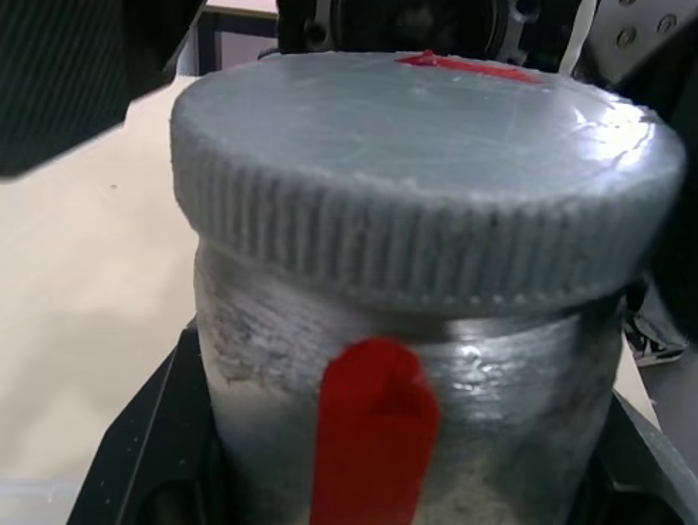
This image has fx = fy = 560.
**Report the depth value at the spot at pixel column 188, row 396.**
roughly 2.6 inches

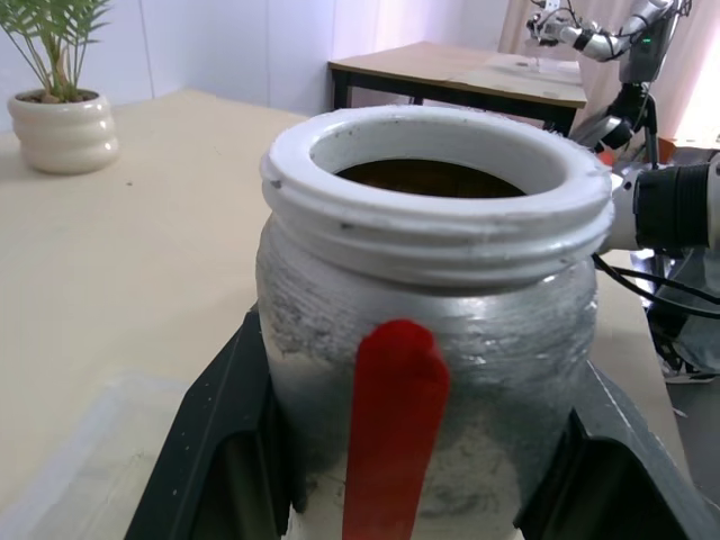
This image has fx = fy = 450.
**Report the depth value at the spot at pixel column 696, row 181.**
roughly 11.4 inches

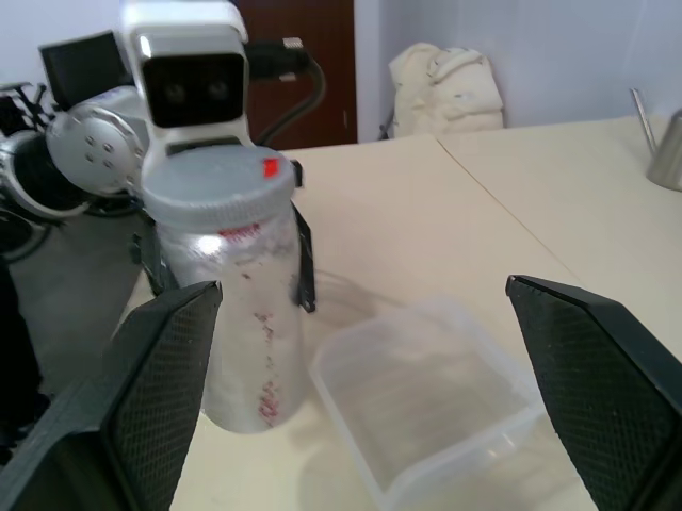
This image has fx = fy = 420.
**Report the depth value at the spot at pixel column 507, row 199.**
roughly 21.0 inches

